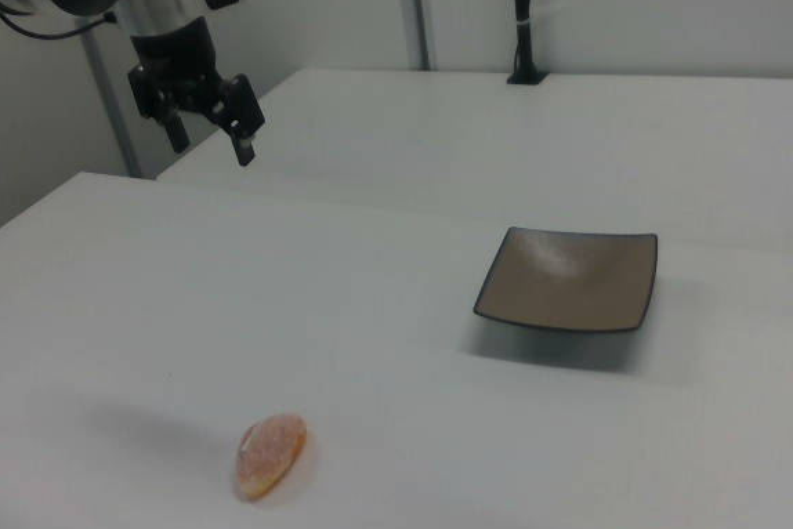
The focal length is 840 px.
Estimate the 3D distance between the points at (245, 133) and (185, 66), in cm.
8.9
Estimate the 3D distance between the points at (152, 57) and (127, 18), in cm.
4.6
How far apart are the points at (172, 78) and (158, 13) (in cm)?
7.1
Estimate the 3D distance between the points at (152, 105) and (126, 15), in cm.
15.9
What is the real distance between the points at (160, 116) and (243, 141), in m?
0.104
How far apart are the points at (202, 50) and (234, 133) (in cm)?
9.1
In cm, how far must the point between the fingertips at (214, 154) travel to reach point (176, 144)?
4.6
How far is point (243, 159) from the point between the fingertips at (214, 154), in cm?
5.1
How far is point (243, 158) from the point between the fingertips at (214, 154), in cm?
5.1
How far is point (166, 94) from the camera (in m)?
0.869
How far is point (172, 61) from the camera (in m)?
0.812
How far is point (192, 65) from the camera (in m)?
0.822
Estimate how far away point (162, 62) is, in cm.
81.3
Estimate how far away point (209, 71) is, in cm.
83.8
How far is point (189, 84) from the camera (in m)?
0.854
